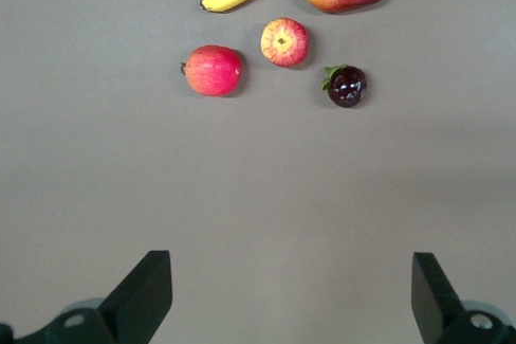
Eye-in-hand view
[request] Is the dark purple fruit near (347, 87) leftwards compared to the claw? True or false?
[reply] false
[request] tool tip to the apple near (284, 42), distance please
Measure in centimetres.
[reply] The apple near (284, 42) is 44.0 cm away.
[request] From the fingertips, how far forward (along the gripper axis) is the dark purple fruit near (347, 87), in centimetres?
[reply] 42.7 cm from the fingertips.
